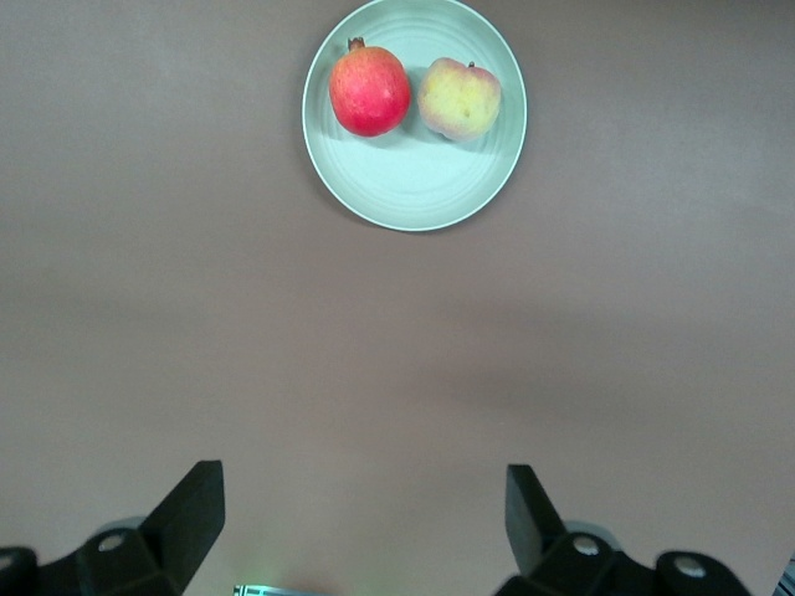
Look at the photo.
(1) tool tip to the green plate @ <410, 186>, distance please
In cm, please.
Solution: About 39.4 centimetres
(2) What is the fingertip distance to the redder fruit @ <369, 91> (cm)?
Solution: About 36.6 centimetres
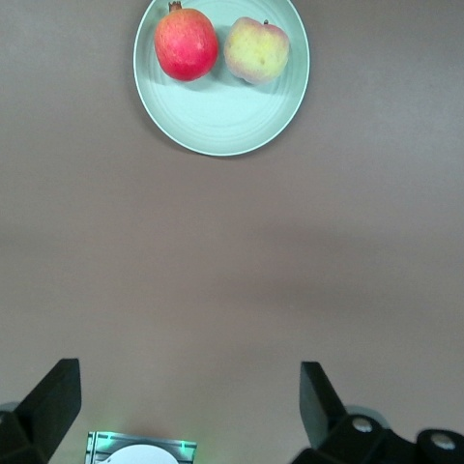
(3) tool tip to the green plate @ <219, 122>, distance please
In cm, please.
Solution: About 40.8 centimetres
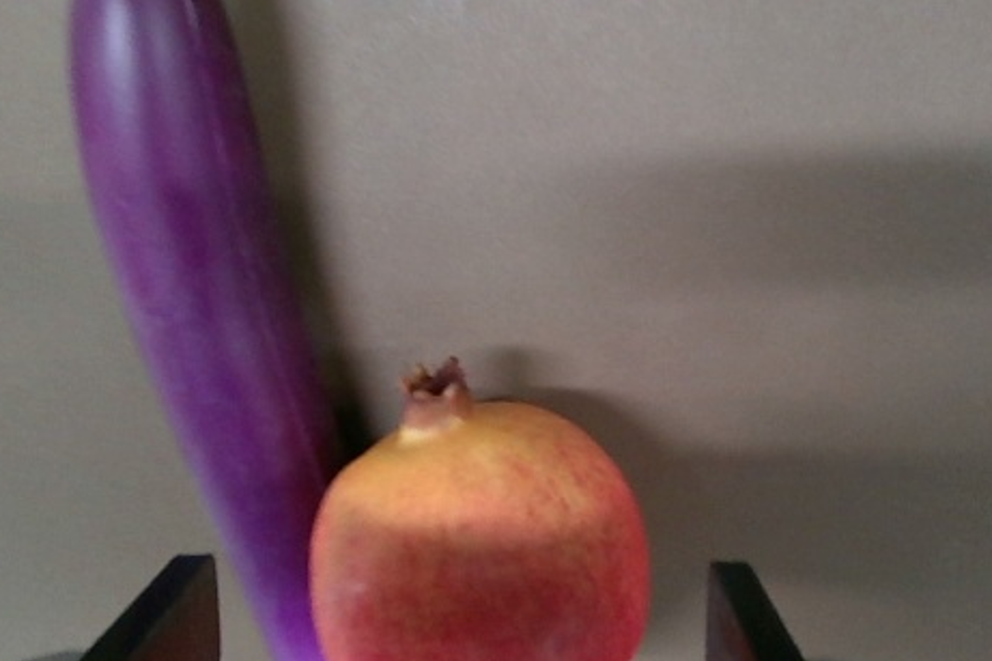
(4) tool tip to the red-orange fruit @ <476, 586>, distance please
In cm, please.
Solution: About 0.6 centimetres
